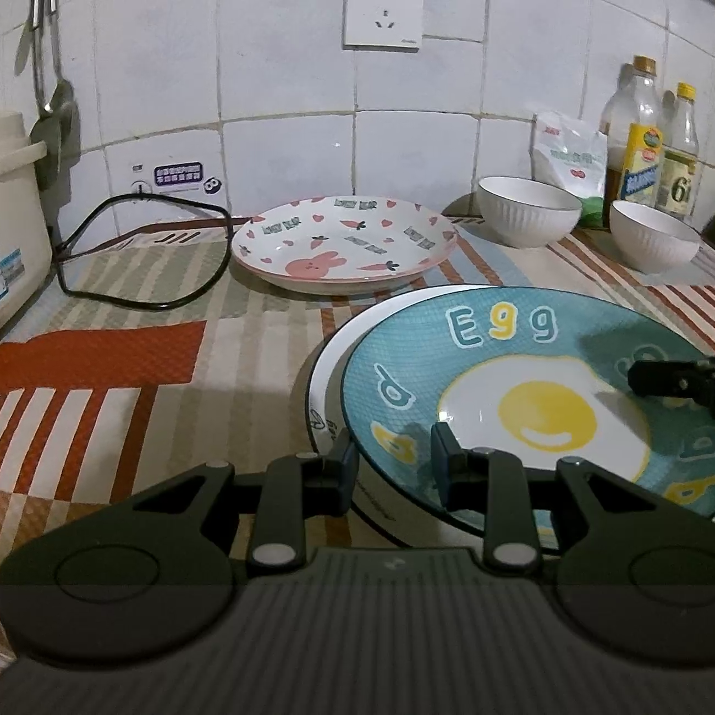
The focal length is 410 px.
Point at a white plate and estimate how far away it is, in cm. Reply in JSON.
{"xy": [336, 244], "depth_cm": 38.5}
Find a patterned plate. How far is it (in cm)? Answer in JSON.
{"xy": [526, 370], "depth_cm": 21.8}
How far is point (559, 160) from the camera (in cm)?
45.7
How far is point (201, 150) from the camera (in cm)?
39.2
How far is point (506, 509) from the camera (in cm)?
7.5
